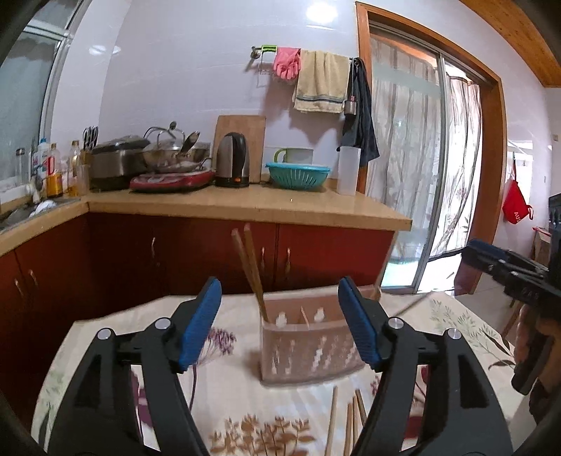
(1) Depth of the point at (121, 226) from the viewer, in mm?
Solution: The point at (121, 226) sits about 601 millimeters away.
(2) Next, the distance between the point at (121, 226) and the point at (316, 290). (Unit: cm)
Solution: About 67.2 centimeters.
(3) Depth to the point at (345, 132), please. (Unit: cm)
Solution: Roughly 99.5 centimeters.
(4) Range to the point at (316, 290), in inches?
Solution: Depth: 22.6 inches.
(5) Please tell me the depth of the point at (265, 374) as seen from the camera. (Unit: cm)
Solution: Roughly 26.2 centimeters.
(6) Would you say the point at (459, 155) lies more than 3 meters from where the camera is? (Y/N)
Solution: N
